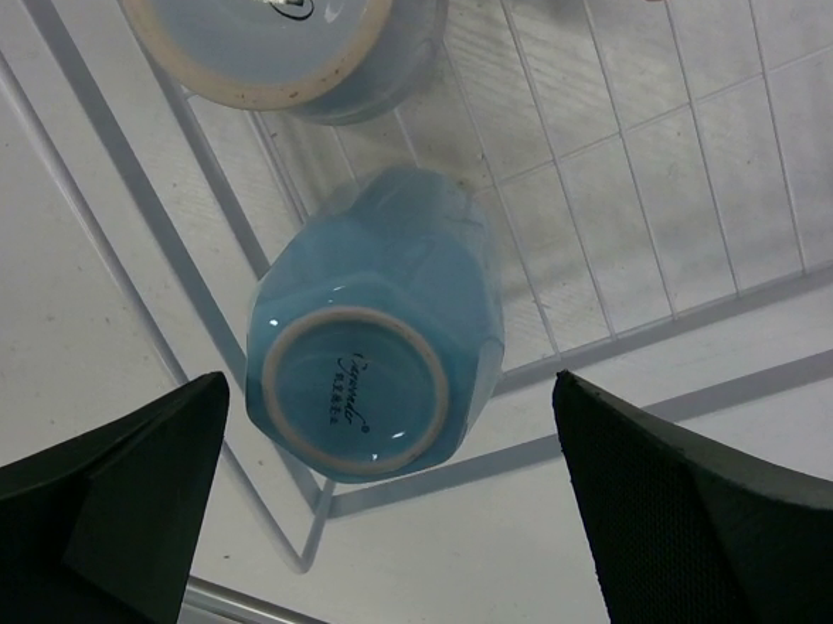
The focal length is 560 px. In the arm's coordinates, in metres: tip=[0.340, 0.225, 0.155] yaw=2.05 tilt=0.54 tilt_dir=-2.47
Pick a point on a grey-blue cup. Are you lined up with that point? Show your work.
Grey-blue cup: at (282, 17)
Where the gripper would land: (385, 360)
Error right in the image ~ -0.024 m
Error up in the image ~ 0.084 m
Image right, in the arm's axes = (cos(yaw), sin(yaw)) = (cos(2.05), sin(2.05)) = (-0.461, 0.887)
Image up, in the arm's axes = (-sin(yaw), cos(yaw)) = (-0.887, -0.461)
Move = error right * image right + error up * image up = -0.024 * (-0.461, 0.887) + 0.084 * (-0.887, -0.461) = (-0.063, -0.060) m
New position = tip + move = (0.340, 0.225) + (-0.063, -0.060) = (0.277, 0.165) m
Distance to move = sqrt((-0.063)**2 + (-0.060)**2) = 0.087 m
Lined up (within 0.02 m)? 0.087 >= 0.02, so no
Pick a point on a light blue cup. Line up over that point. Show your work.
Light blue cup: at (373, 334)
Where the gripper would land: (385, 360)
Error right in the image ~ -0.001 m
Error up in the image ~ 0.013 m
Image right, in the arm's axes = (cos(yaw), sin(yaw)) = (cos(2.05), sin(2.05)) = (-0.461, 0.887)
Image up, in the arm's axes = (-sin(yaw), cos(yaw)) = (-0.887, -0.461)
Move = error right * image right + error up * image up = -0.001 * (-0.461, 0.887) + 0.013 * (-0.887, -0.461) = (-0.011, -0.007) m
New position = tip + move = (0.340, 0.225) + (-0.011, -0.007) = (0.329, 0.218) m
Distance to move = sqrt((-0.011)**2 + (-0.007)**2) = 0.013 m
Lined up to begin with (within 0.02 m)? 0.013 < 0.02, so yes
